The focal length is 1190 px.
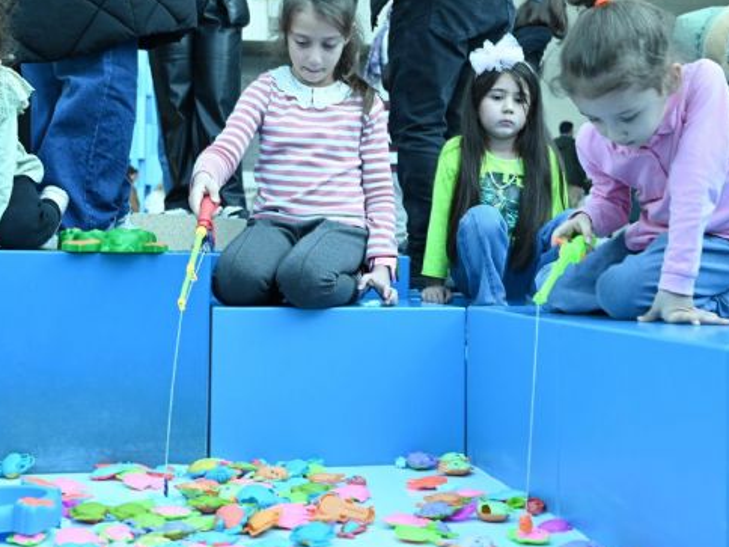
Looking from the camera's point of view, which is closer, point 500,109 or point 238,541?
point 238,541

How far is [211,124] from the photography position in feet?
12.1

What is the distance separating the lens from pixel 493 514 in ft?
6.75

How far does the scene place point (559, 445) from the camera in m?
2.09

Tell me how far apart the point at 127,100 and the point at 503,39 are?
101 cm

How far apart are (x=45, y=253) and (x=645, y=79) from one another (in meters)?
1.25

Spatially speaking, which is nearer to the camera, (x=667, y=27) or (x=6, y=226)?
(x=667, y=27)

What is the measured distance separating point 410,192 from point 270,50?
6.69m

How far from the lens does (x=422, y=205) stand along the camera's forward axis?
3.21m

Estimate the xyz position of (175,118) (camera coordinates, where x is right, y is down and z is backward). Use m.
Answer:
(-0.60, -0.49, -3.72)

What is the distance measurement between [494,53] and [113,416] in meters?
1.32

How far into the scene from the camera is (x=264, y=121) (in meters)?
2.84

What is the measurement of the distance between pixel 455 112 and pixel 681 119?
117 centimetres

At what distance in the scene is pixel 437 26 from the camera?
3.07 meters

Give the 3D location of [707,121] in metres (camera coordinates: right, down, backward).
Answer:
(0.60, -0.27, -2.09)

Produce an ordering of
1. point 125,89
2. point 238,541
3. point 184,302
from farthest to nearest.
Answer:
point 125,89, point 184,302, point 238,541

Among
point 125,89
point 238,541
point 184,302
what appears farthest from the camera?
point 125,89

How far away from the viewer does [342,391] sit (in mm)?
2548

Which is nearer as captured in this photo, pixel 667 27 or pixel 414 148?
pixel 667 27

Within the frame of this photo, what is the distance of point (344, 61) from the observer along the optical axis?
2.89 meters

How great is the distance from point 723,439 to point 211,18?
2.51m

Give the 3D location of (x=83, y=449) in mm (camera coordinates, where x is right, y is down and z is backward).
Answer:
(-586, 367, -2489)

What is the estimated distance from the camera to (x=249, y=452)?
2527 mm
